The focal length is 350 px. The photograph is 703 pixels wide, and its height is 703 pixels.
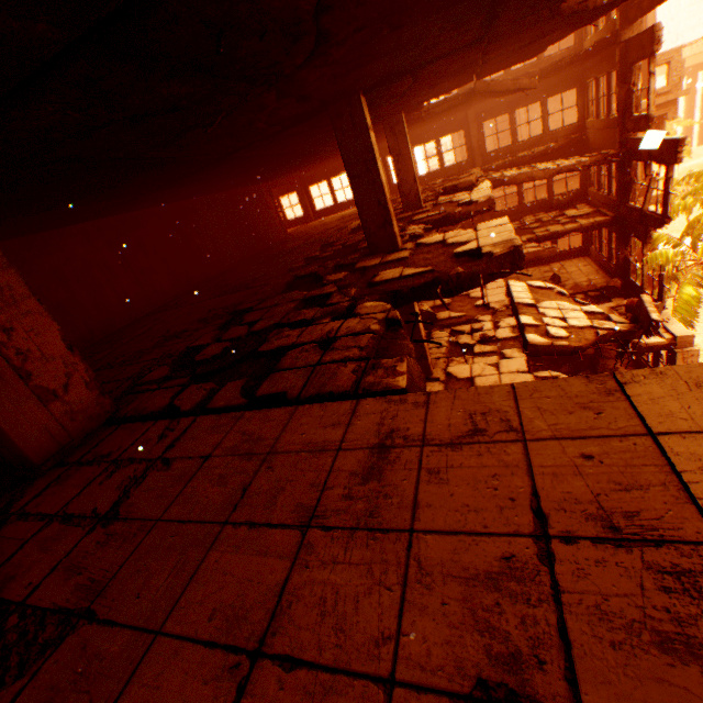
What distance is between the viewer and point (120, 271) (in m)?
9.73

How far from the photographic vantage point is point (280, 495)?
6.93 feet

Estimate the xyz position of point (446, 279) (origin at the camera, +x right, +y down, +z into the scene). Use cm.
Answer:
(128, -97, 473)

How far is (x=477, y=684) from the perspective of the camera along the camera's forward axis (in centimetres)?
112

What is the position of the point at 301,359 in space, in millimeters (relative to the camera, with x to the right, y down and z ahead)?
(-531, 88, 3736)

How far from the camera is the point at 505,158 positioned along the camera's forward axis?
1783cm

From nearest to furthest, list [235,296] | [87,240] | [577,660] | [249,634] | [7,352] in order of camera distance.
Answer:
[577,660] < [249,634] < [7,352] < [235,296] < [87,240]

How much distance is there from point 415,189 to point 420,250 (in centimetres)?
546

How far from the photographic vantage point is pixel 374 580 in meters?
1.50

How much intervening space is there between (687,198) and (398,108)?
962 inches

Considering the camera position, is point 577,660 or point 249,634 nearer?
point 577,660

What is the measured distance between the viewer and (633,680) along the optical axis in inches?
40.1

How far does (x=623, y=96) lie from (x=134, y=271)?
17129 millimetres

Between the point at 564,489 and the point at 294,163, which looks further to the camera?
the point at 294,163

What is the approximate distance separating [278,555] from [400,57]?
19.5ft

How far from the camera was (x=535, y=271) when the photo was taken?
63.9 feet

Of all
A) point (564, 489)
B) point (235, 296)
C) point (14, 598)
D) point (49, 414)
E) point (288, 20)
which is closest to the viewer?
point (564, 489)

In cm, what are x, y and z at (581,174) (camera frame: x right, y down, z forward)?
(1151, -887, 1758)

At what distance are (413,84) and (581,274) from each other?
15091 mm

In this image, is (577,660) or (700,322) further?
(700,322)

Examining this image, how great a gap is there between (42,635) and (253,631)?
1228 mm

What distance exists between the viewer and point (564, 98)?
26.4 m

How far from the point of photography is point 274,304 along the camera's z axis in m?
6.07
